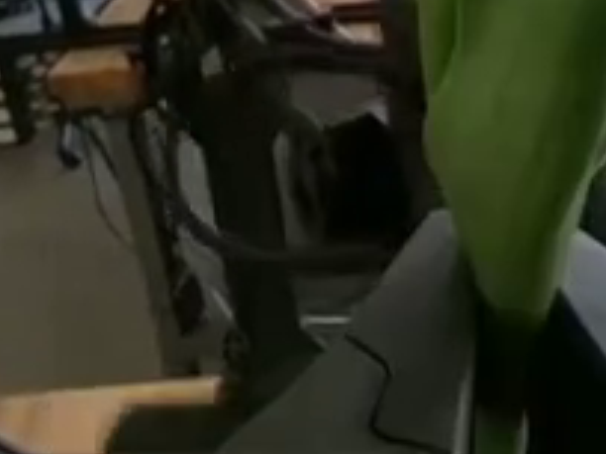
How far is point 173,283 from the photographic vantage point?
195.9cm

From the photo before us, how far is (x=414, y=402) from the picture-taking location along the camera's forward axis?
0.07 metres

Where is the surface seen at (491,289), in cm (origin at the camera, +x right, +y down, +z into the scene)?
(1.8, 0.6, 8.9)

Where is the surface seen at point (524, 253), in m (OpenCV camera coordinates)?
(0.020, 0.002, 0.086)

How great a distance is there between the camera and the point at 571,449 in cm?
8.2

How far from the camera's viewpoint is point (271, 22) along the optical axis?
1.741ft

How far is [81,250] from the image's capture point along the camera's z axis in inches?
113.20

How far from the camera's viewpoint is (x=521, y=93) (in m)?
0.08

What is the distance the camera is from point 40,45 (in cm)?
186.4

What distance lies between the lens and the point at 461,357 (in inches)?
2.83

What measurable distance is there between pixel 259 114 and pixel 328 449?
0.53 metres

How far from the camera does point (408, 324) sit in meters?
0.08

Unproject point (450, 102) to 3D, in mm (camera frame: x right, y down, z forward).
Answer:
(14, -12, 88)
